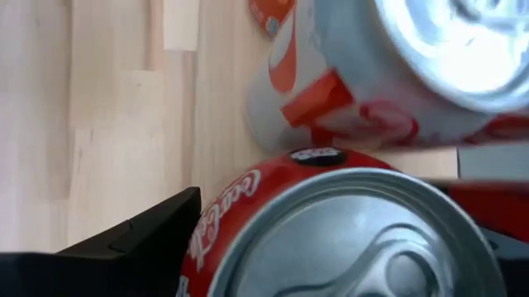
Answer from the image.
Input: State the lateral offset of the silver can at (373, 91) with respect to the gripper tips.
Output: right: 1.5 centimetres
